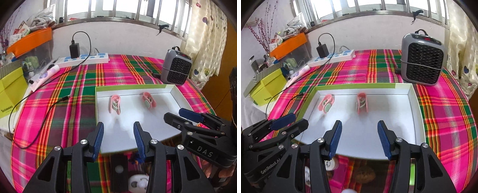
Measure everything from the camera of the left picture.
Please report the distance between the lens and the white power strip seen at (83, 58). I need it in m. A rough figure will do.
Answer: From the lens, the white power strip seen at (83, 58) is about 0.34 meters away.
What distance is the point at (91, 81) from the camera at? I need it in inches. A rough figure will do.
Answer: Measured from the camera, the point at (91, 81) is 11 inches away.
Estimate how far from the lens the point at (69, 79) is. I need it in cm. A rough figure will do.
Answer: The point at (69, 79) is at a depth of 28 centimeters.
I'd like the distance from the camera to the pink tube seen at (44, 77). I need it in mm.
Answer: Seen from the camera, the pink tube seen at (44, 77) lies at a depth of 248 millimeters.
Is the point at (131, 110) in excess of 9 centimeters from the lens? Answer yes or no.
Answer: yes
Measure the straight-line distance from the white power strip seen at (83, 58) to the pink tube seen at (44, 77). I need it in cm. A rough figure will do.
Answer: The vector from the white power strip seen at (83, 58) to the pink tube seen at (44, 77) has a length of 18 centimeters.
